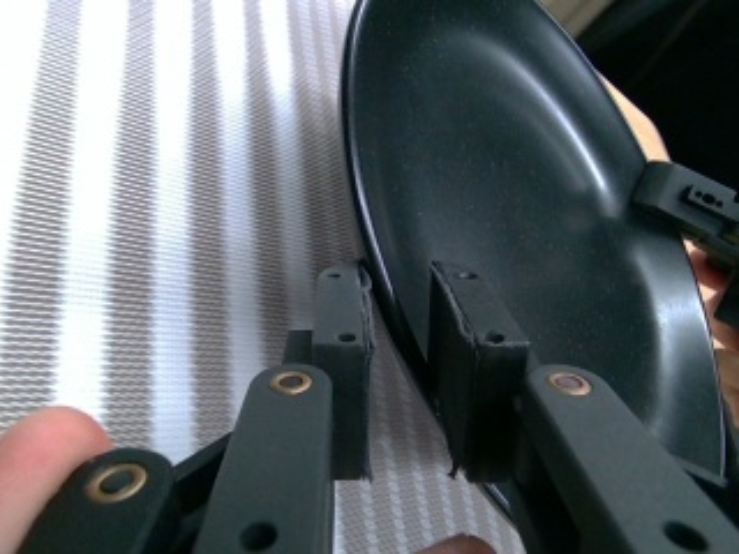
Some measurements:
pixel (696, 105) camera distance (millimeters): 1542
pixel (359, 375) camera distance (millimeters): 78
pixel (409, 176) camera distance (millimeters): 172
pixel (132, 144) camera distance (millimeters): 149
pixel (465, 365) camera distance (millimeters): 81
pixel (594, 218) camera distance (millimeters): 240
